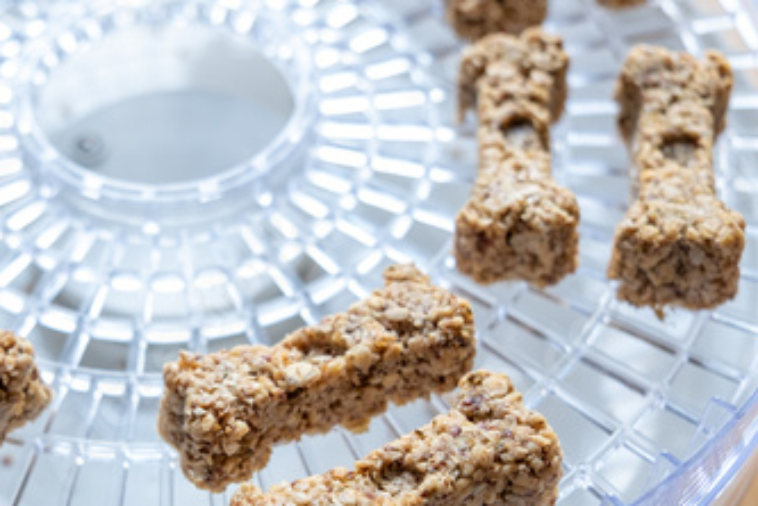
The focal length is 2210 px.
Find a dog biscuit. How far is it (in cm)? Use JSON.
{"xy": [315, 379], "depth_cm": 48.7}
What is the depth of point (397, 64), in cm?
56.7
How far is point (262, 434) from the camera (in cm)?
49.1
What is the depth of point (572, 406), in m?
0.506
